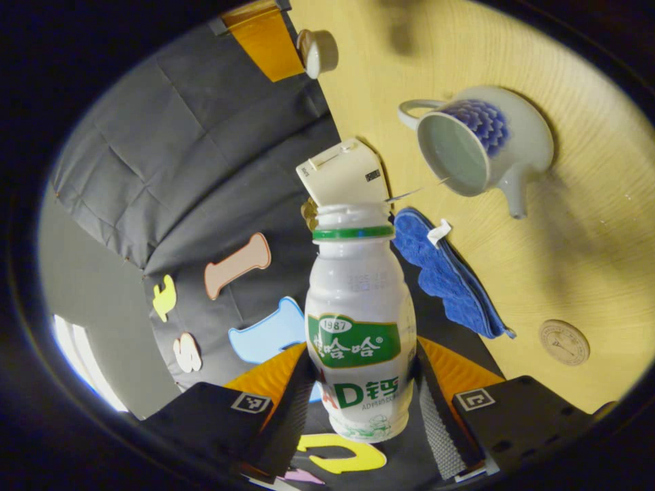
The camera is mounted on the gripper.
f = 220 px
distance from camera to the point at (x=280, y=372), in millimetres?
97 mm.
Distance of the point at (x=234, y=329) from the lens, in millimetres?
619 mm from the camera.
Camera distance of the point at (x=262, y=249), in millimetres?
It's about 664 mm away.
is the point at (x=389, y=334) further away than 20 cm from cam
no
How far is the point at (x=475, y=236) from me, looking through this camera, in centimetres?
It's about 25.4 cm away.
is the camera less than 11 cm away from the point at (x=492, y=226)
no
